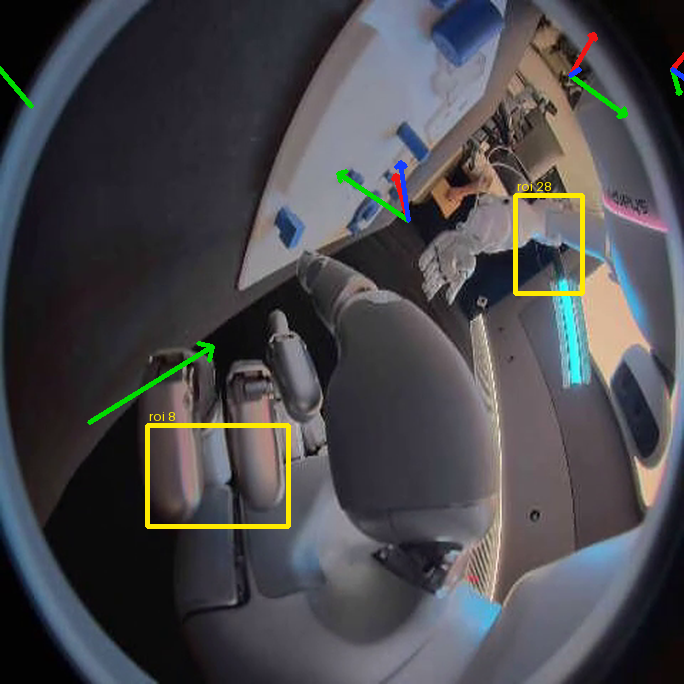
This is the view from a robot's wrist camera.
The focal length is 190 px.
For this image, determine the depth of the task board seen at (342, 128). about 0.102m
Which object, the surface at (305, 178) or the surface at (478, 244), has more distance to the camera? the surface at (478, 244)
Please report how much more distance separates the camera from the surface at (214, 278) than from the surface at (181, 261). about 0.048m
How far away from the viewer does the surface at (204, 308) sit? about 0.174m
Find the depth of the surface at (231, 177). about 0.093m
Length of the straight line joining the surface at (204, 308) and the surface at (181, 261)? about 0.075m
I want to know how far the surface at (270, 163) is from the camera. about 0.107m
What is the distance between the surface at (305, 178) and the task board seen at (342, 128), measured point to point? about 0.039m
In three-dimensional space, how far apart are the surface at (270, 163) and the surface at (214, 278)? about 0.098m
